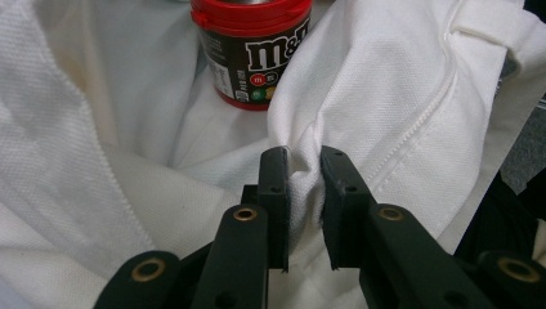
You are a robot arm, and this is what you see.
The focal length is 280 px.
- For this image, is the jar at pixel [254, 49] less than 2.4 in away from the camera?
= No.
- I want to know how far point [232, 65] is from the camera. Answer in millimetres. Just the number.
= 152
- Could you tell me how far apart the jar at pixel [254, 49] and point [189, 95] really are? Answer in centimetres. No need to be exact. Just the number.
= 6
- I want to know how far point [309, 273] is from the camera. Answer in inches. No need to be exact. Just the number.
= 3
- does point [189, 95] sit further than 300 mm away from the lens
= No.
